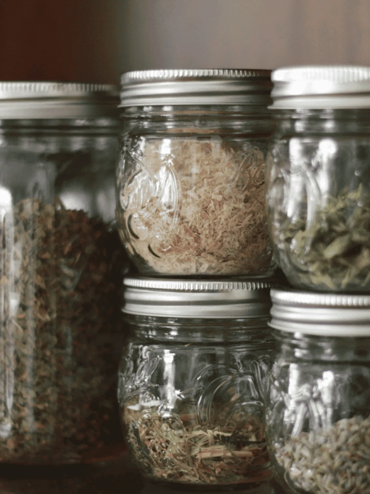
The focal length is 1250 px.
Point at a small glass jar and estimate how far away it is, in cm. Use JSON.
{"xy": [196, 382], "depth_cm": 57.7}
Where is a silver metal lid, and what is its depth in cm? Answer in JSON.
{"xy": [196, 88], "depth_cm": 57.4}
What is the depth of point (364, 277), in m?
0.53
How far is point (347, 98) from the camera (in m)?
0.52
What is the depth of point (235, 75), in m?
0.57
